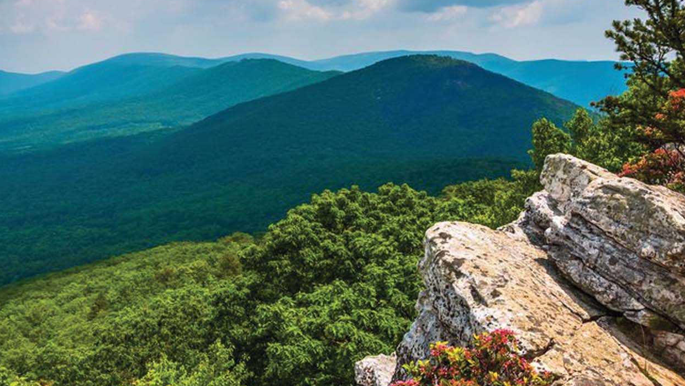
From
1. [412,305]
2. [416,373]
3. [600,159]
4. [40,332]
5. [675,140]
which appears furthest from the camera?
[40,332]

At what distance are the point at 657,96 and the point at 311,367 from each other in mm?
24938

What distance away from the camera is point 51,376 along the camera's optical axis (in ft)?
126

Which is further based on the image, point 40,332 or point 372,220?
point 40,332

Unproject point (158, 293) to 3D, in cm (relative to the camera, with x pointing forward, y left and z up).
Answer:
(6465, 2426, -1328)

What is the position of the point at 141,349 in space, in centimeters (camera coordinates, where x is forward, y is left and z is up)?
(3402, 1395, -1089)

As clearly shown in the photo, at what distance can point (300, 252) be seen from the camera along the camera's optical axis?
3332 cm

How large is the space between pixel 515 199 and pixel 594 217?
32115 mm

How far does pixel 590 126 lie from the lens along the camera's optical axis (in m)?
46.6

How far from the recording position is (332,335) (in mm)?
25700

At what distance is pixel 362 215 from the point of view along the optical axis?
1517 inches

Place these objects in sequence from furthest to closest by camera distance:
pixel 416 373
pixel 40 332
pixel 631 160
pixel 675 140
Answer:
pixel 40 332
pixel 631 160
pixel 675 140
pixel 416 373

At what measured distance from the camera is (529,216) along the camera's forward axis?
58.7 feet

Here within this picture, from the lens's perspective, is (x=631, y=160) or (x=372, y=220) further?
(x=372, y=220)

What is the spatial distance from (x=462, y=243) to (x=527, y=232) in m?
3.67

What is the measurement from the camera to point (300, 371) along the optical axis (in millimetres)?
25671

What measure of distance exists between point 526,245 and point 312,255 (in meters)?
19.0

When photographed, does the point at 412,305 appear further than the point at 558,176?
Yes

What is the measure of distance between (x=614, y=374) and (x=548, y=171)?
987cm

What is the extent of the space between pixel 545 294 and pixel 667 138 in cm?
932

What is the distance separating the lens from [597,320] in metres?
12.7

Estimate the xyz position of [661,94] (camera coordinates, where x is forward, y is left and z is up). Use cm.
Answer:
(2583, -1722, 530)

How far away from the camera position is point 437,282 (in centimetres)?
1407
